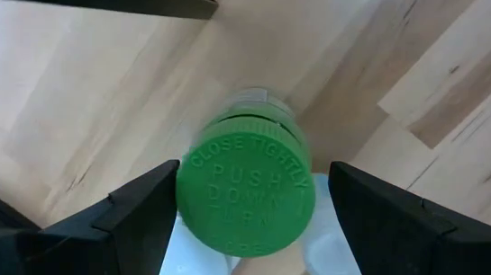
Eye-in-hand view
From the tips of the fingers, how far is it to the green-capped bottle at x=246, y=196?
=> 2.0 cm
